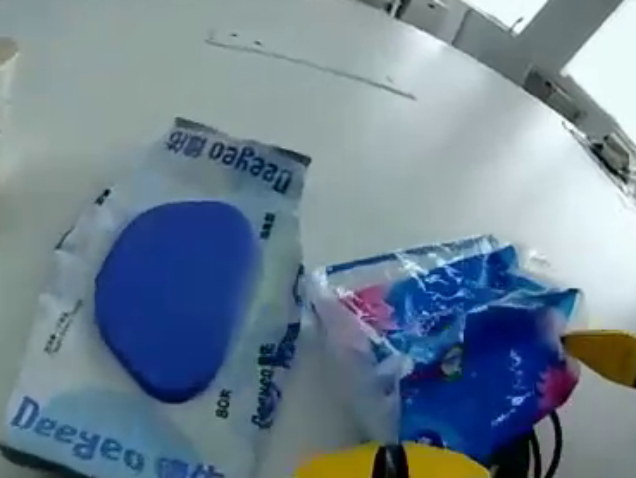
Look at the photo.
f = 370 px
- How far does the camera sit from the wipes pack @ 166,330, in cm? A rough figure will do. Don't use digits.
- fifteen centimetres
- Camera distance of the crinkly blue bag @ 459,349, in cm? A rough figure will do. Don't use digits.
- fourteen centimetres
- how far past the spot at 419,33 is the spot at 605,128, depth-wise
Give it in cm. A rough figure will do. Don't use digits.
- ninety-five centimetres
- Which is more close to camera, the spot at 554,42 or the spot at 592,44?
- the spot at 592,44
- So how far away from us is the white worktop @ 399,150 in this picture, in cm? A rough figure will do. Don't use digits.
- thirty-five centimetres
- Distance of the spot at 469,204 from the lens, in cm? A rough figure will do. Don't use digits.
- thirty-four centimetres
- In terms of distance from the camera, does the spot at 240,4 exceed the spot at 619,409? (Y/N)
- Y
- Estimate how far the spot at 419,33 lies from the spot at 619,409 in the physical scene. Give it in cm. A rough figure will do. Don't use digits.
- one hundred one centimetres
